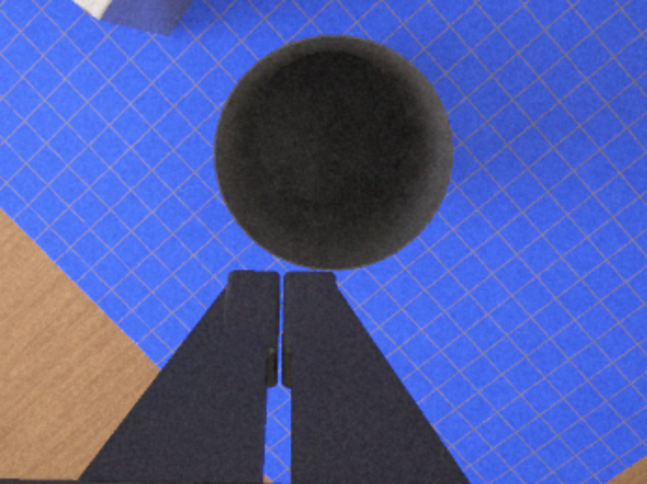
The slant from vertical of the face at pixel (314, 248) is 0 degrees.
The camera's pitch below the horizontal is 74 degrees.
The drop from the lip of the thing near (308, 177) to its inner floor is 13.1 centimetres.
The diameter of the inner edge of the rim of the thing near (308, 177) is 10.0 centimetres.
